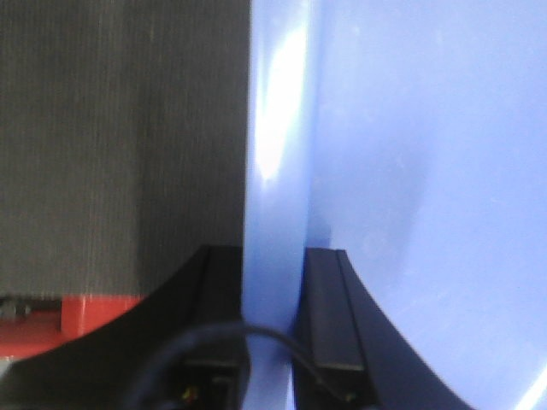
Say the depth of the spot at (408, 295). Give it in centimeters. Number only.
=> 15.5
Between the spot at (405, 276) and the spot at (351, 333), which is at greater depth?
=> spot at (405, 276)
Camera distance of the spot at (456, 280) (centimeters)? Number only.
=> 15.7
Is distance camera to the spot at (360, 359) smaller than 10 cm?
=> Yes.
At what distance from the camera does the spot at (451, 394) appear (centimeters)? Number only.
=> 6.3
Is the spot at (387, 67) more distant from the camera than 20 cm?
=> No.
